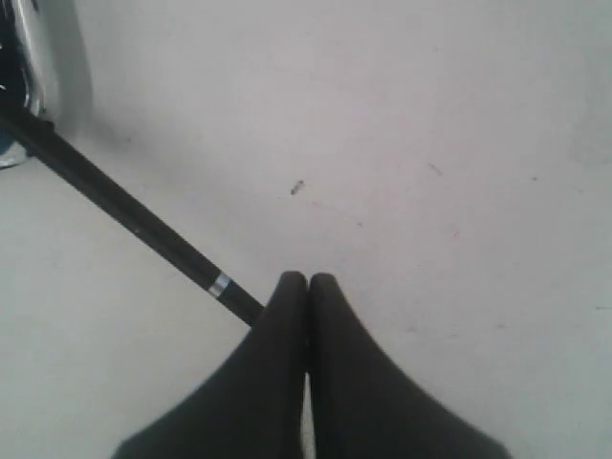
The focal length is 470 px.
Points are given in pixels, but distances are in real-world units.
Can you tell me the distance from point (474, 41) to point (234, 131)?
105mm

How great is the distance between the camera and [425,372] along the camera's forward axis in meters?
0.224

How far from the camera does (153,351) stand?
0.225 metres

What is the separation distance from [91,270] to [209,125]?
8.6 centimetres

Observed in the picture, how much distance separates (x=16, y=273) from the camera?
21.4 centimetres

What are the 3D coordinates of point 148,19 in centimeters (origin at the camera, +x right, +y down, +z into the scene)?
(-6.2, -7.5, 19.0)

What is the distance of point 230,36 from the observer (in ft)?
0.631

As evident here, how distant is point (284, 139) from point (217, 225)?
4.9cm

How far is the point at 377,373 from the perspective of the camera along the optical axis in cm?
7.8

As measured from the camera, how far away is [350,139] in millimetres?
202

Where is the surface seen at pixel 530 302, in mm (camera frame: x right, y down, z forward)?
(101, 43, 214)

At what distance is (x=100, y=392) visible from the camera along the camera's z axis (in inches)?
8.95

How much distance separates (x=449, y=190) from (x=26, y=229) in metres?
0.186

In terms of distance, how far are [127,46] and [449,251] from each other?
16.1cm

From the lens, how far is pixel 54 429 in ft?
0.754

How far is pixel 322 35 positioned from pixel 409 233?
0.302 ft

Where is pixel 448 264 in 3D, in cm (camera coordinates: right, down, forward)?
(6.5, 2.5, 21.1)

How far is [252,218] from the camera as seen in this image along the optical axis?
0.213 metres
